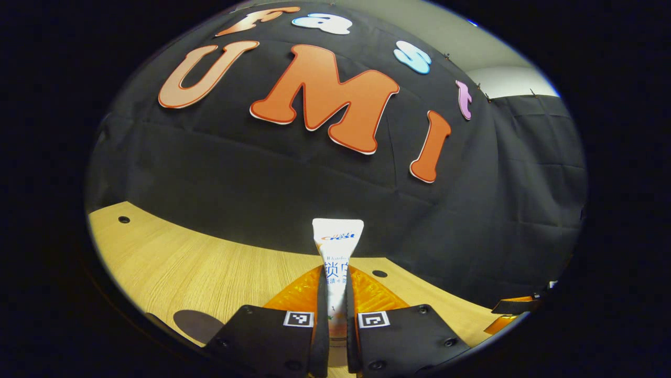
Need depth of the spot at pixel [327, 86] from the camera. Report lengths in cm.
The depth is 38.7 centimetres.
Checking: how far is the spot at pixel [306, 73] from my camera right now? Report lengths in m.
It's 0.354 metres away.
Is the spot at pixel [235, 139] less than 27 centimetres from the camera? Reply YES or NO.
NO
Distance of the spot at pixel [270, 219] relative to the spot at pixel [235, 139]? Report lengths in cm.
~27.2 centimetres
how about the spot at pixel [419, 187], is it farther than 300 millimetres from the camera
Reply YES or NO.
YES
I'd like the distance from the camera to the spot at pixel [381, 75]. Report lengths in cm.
It's about 42.2 centimetres away.
